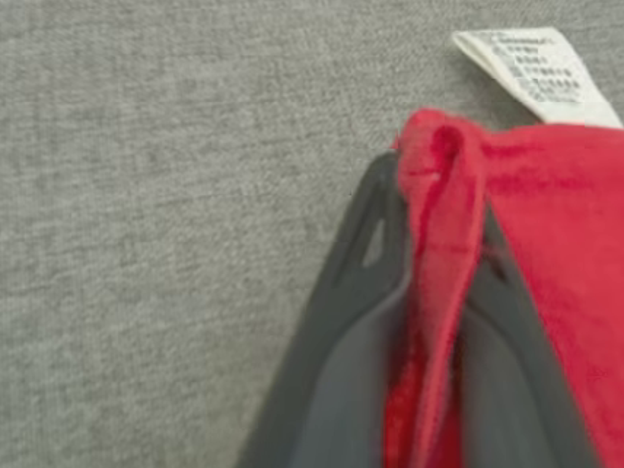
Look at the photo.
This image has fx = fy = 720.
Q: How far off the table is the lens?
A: The camera is at 103 millimeters.
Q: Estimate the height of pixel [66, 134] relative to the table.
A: Its height is 0 millimeters.
